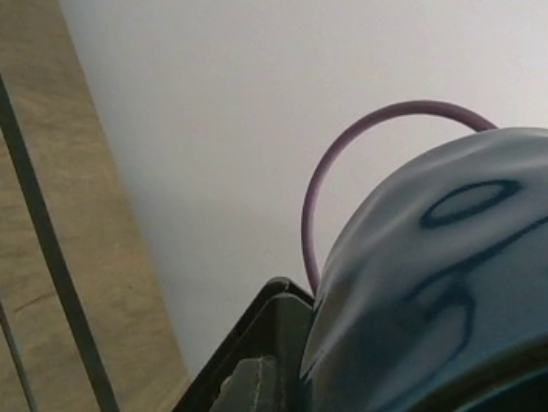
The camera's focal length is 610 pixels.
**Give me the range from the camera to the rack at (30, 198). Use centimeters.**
31.6 cm

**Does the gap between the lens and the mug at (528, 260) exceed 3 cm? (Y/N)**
Y

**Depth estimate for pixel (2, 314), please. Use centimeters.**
31.5 cm

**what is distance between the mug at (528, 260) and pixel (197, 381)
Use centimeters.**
14.4 cm

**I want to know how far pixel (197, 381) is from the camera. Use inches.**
7.7 in

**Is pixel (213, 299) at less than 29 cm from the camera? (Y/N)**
N

